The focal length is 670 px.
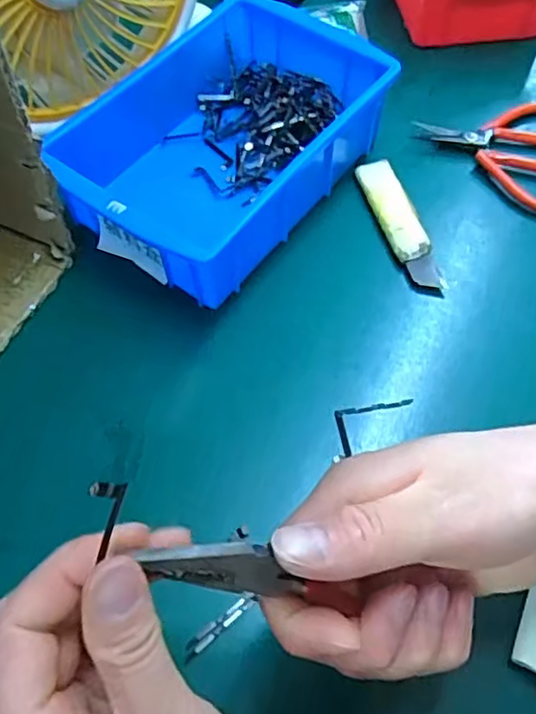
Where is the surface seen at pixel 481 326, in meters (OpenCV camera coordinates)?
(0.125, -0.018, 0.387)

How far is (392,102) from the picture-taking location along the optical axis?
467 millimetres

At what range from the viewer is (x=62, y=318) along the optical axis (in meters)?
0.40

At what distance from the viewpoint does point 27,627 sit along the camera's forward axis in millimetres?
192

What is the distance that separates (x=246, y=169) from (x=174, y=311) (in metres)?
0.12

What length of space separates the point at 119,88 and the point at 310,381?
0.21 meters

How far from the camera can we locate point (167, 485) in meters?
0.35

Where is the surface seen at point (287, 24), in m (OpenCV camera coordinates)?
(0.013, -0.224, 0.433)

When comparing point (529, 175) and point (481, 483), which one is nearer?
point (481, 483)

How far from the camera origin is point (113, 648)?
0.623 ft

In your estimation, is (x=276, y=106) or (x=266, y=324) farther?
(x=276, y=106)

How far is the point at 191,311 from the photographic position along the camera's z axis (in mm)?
395

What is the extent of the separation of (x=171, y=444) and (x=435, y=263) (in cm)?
19.0

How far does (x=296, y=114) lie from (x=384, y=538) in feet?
1.04

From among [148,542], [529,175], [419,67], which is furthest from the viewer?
[419,67]

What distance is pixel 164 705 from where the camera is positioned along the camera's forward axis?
0.19 meters

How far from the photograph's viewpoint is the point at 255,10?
44.1 centimetres

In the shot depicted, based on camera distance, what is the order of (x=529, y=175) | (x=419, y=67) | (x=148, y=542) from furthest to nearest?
(x=419, y=67), (x=529, y=175), (x=148, y=542)

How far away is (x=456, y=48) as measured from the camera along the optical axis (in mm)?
510

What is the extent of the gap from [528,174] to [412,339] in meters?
0.16

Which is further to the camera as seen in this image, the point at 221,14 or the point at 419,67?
the point at 419,67

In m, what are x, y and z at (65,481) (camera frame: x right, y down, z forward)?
(-0.104, 0.063, 0.353)

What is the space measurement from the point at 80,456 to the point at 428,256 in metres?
0.23
